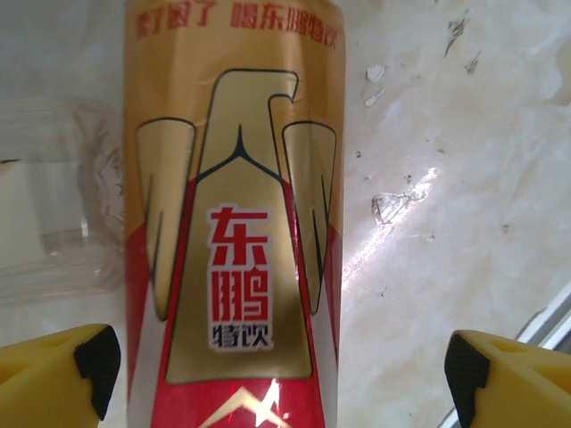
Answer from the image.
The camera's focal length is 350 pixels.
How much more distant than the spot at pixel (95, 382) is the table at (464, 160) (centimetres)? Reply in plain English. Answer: The additional distance from the camera to the table at (464, 160), beyond the spot at pixel (95, 382), is 7.4 centimeters.
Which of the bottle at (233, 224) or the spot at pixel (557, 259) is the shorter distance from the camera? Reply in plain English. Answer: Of the bottle at (233, 224) and the spot at pixel (557, 259), the lower depth value goes to the bottle at (233, 224).
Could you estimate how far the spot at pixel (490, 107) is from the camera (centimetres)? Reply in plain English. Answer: In this image, the depth of the spot at pixel (490, 107) is roughly 15.5 centimeters.
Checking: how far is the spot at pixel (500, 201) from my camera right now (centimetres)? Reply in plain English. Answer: The camera depth at the spot at pixel (500, 201) is 16.3 centimeters.
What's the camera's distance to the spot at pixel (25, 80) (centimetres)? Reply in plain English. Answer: From the viewpoint of this photo, the spot at pixel (25, 80) is 13.2 centimeters away.
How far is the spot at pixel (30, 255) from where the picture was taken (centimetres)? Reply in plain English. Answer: The camera sees the spot at pixel (30, 255) at a depth of 8.6 centimeters.
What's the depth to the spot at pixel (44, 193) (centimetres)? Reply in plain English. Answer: The distance between the lens and the spot at pixel (44, 193) is 8.6 centimeters.
